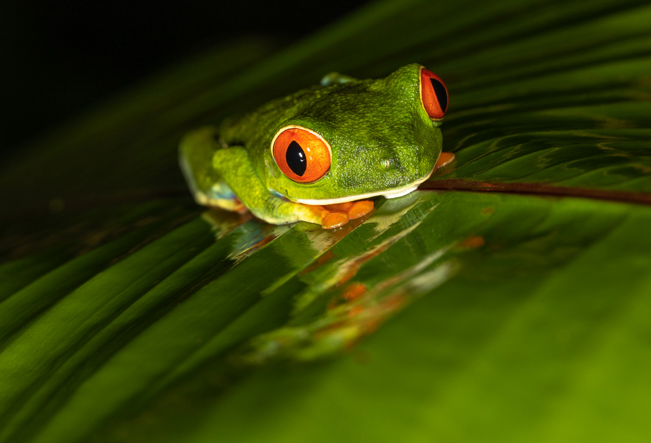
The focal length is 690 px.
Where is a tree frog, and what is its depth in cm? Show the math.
Position in the image: (322, 149)
Endpoints: (187, 183), (441, 118)
Size in the image = sqrt((441 - 187)^2 + (183 - 118)^2) = 262 px
Real size ≈ 3.5 cm
Depth = focal length * real size / size in the image = 690 * 3.5 / 262 = 9.2 cm
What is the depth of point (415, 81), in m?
0.09
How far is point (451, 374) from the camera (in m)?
0.06
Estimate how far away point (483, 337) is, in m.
0.06
